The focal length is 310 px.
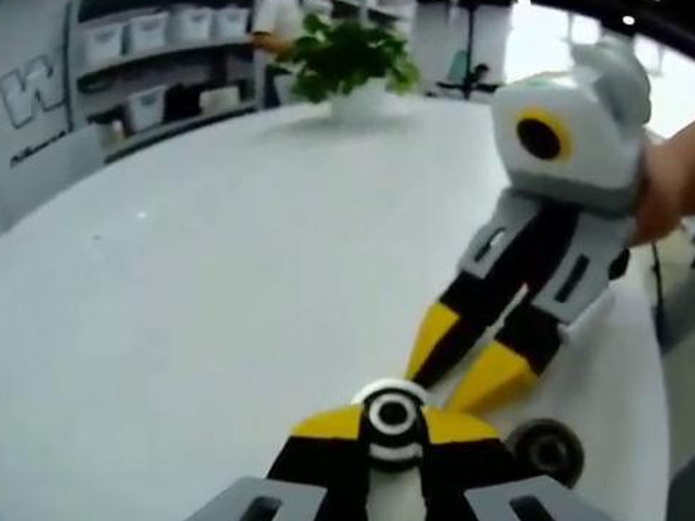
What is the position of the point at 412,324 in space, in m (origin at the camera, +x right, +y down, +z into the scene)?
(0.041, 0.040, 0.188)

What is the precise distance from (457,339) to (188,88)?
234.3cm

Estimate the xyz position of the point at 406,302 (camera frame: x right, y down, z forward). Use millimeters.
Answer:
(40, 28, 205)

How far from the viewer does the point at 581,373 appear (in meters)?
0.14

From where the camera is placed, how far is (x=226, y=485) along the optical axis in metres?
0.11

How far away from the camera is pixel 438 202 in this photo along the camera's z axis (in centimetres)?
33.3

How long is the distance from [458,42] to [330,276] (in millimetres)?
4934

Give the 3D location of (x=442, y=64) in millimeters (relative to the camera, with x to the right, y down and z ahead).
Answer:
(1353, -3028, 3861)

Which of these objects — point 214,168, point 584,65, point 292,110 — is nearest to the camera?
point 584,65

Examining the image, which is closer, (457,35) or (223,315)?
(223,315)

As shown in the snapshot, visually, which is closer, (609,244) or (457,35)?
(609,244)

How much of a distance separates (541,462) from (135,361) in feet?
0.78

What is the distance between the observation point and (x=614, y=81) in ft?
0.25

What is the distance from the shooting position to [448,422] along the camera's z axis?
89 millimetres

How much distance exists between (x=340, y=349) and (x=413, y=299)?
0.212 feet

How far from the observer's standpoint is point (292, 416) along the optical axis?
140 mm

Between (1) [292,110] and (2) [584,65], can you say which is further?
(1) [292,110]

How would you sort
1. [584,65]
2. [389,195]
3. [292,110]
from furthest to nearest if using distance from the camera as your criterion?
[292,110] → [389,195] → [584,65]

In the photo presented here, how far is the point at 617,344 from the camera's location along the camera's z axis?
150 mm

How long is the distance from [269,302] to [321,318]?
41mm

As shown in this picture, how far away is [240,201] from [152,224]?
120 mm

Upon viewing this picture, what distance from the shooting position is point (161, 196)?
15.99 inches

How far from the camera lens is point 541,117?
10.0cm
